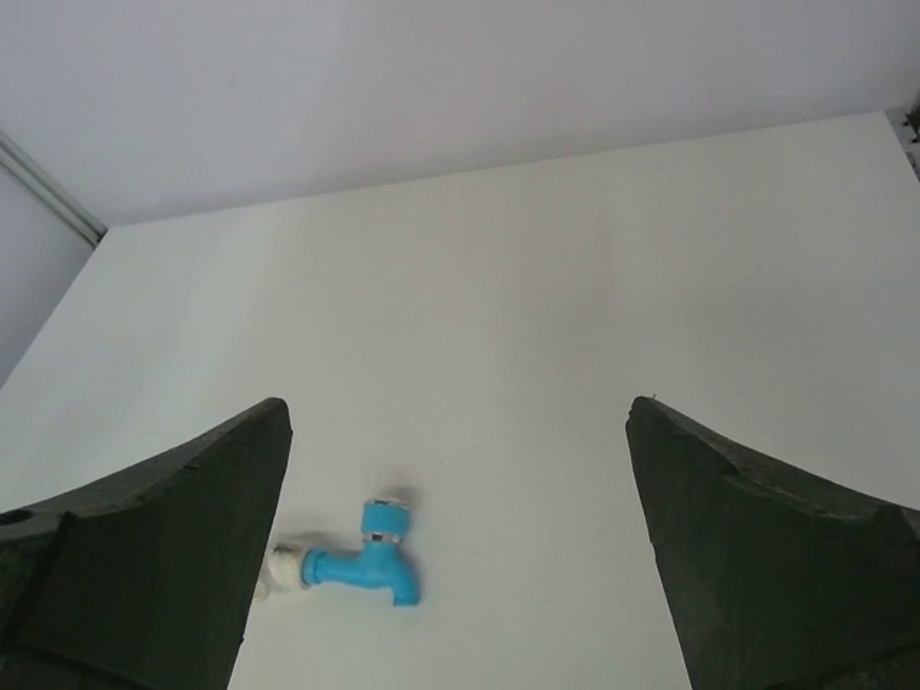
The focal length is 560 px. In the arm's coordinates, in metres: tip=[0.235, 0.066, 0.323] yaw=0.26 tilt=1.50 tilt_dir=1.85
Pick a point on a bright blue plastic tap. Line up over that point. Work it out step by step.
Bright blue plastic tap: at (378, 568)
Going straight down, the gripper lands at: (583, 611)
Error right in the picture: about -0.152 m
Error up in the picture: about 0.035 m
Picture right, in the arm's axes = (cos(yaw), sin(yaw)) = (cos(0.26), sin(0.26)) = (0.966, 0.257)
Picture up, in the arm's axes = (-sin(yaw), cos(yaw)) = (-0.257, 0.966)
Move = error right * picture right + error up * picture up = -0.152 * (0.966, 0.257) + 0.035 * (-0.257, 0.966) = (-0.156, -0.005) m
Target = tip + move = (0.235, 0.066) + (-0.156, -0.005) = (0.079, 0.061) m
Length of the move = sqrt((-0.156)^2 + (-0.005)^2) = 0.156 m
Lined up before moving (within 0.02 m)? 0.156 >= 0.02, so no
